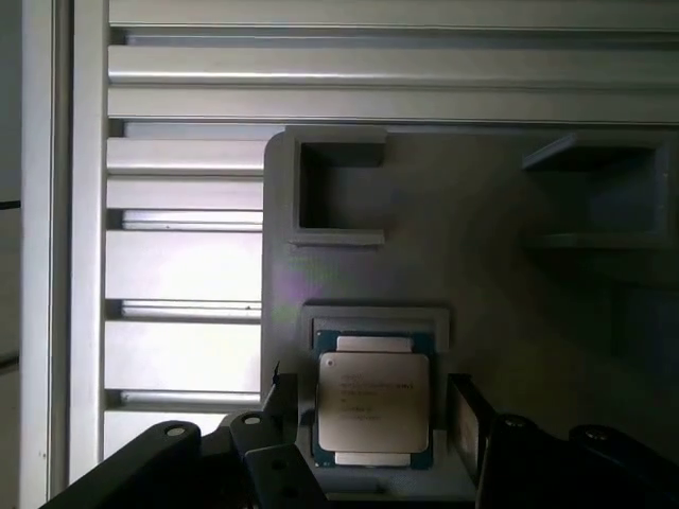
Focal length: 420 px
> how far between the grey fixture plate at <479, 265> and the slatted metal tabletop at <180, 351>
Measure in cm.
13.2
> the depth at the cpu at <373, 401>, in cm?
15.8
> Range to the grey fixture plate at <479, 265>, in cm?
17.2
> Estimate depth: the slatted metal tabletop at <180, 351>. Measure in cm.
18.2
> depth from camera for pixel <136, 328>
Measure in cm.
18.2
